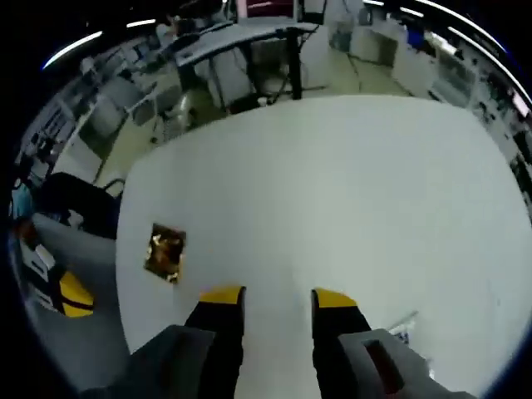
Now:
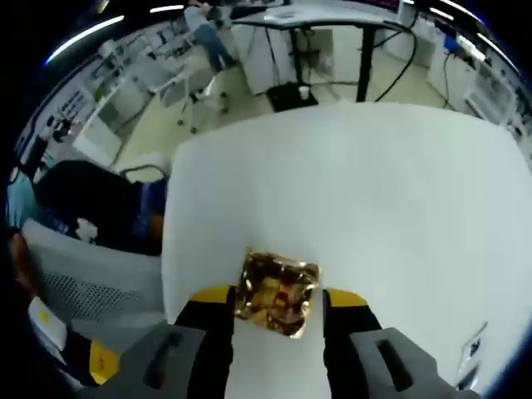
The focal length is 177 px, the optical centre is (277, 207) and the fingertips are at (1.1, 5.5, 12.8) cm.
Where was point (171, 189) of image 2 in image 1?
[125, 196]
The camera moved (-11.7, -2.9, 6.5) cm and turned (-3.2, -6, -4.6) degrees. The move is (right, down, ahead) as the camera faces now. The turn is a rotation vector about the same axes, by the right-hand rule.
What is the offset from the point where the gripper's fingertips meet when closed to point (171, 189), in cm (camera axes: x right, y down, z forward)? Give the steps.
In image 1: (125, 196)
Lens distortion: too large to triangulate
Depth ≈ 18.6 cm
Right of the camera ≈ -12.8 cm
Down from the camera ≈ -2.2 cm
From the fingertips = (right, down, depth) - fingertips = (-12.8, -2.2, 18.6) - (1.1, 5.5, 12.8) = (-13.9, -7.7, 5.8) cm
Between the fingers? no
